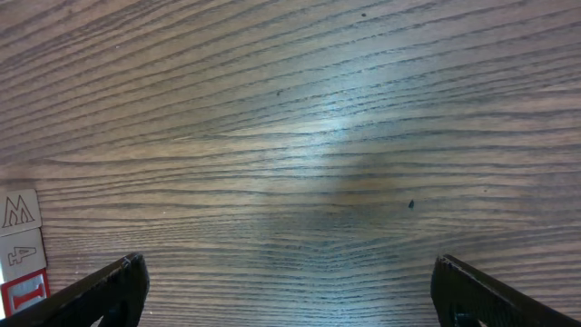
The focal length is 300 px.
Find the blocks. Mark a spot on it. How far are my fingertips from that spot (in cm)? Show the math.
Where the fingertips would meet: at (287, 270), depth ~ 9.5 cm
Blocks: at (18, 211), depth ~ 21.2 cm
Forward = object depth - fingertip depth = 21.2 - 9.5 = 11.7 cm
Right of the fingertips ~ -19.5 cm
Down from the fingertips ~ 0.1 cm
Straight-line distance = sqrt(forward**2 + right**2 + down**2) = sqrt(11.7**2 + (-19.5)**2 + 0.1**2) = 22.7 cm
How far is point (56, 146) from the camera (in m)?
0.215
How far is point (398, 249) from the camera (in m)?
0.170
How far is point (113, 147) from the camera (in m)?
0.206
